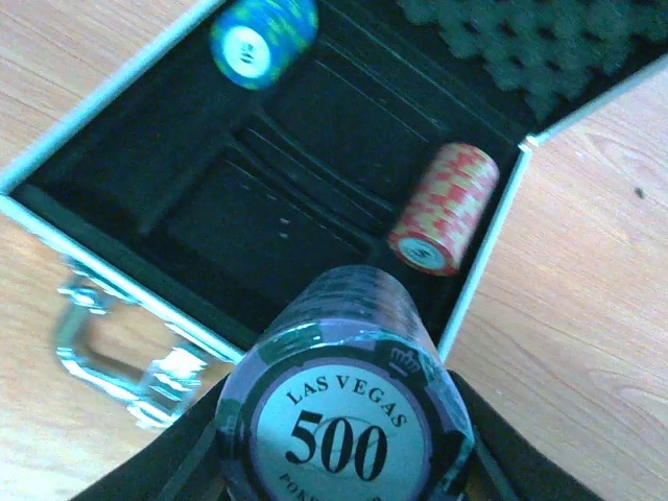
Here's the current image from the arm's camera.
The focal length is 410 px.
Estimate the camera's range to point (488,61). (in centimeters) 24.6 centimeters
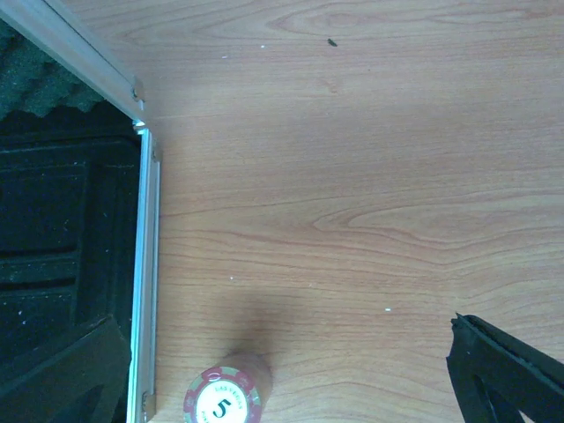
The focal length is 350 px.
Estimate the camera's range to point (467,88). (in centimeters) 29.3 centimeters
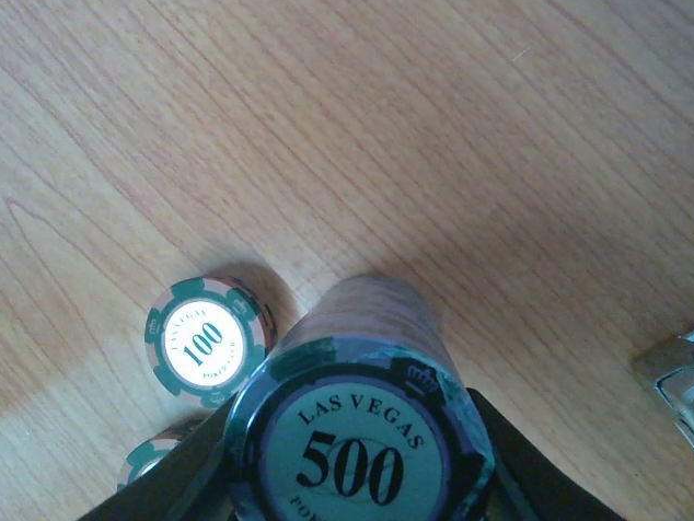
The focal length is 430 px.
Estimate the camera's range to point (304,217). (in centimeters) 13.3 centimeters
